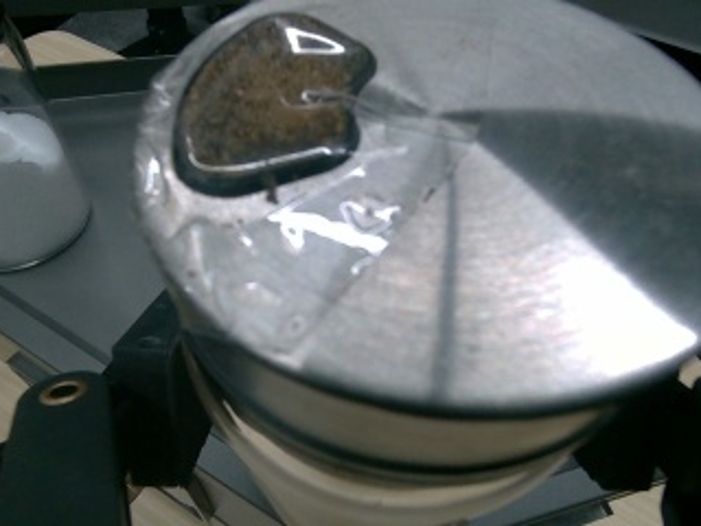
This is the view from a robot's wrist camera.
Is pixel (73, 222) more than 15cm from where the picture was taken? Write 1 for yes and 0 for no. 1
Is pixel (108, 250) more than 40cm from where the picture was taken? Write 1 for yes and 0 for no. 0
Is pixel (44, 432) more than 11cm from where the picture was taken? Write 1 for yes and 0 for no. 0
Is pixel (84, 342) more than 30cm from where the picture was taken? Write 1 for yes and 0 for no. 0
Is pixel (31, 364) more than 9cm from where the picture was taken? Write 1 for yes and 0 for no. 1
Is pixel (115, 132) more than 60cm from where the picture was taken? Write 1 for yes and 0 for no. 0
